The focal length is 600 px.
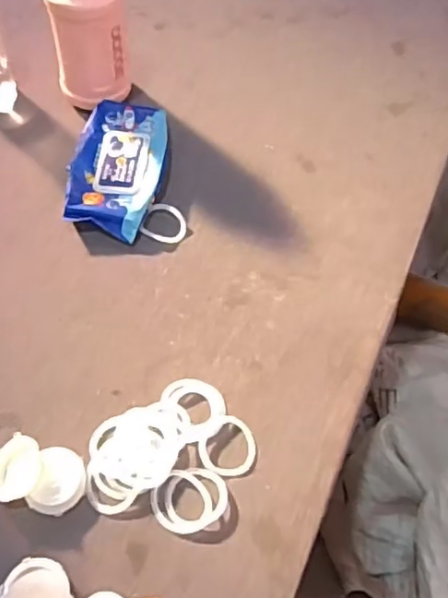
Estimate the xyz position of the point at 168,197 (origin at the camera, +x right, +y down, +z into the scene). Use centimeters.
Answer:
(-7.3, -13.2, 78.0)

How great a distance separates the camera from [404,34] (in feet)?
3.139

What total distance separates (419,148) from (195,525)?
1.898ft

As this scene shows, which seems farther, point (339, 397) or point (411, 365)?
point (411, 365)

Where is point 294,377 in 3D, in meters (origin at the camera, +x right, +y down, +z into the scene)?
(0.076, 0.084, 0.678)

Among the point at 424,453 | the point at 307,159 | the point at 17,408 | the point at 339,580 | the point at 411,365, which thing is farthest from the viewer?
the point at 339,580

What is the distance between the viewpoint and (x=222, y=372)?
0.670 metres

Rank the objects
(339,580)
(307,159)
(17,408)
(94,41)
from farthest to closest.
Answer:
(339,580) > (307,159) > (94,41) > (17,408)

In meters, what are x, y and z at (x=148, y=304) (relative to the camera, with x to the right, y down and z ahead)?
(-0.087, 0.006, 0.700)

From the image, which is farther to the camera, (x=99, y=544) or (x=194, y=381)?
(x=194, y=381)

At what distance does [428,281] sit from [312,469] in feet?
2.609

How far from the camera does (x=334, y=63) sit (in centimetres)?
93.5

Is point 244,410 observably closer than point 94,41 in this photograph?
Yes

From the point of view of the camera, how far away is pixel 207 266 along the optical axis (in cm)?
73.1

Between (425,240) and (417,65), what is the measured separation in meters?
0.714

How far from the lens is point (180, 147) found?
2.633 ft

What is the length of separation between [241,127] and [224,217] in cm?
16.8

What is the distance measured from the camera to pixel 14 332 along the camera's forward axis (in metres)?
0.683

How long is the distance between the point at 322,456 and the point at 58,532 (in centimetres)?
26.8

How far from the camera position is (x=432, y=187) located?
0.814 m

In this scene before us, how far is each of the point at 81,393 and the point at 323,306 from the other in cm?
29.3

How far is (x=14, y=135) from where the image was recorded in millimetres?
809

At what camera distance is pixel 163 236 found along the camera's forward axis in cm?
74.2
